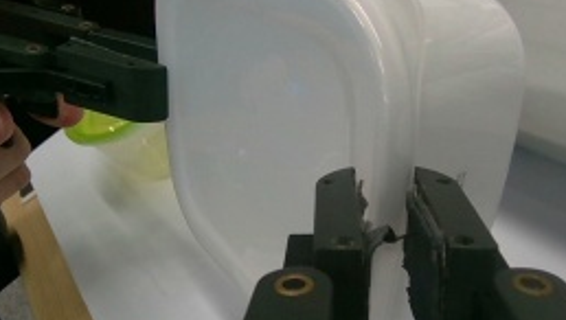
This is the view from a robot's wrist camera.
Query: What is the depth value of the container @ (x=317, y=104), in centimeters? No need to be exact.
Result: 13 cm
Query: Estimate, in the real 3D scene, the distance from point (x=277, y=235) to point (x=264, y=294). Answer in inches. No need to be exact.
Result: 4 in
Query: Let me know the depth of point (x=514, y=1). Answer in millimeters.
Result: 308 mm
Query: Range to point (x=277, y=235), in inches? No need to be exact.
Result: 7 in
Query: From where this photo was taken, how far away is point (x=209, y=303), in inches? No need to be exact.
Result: 11 in
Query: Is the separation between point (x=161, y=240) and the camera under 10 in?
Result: no
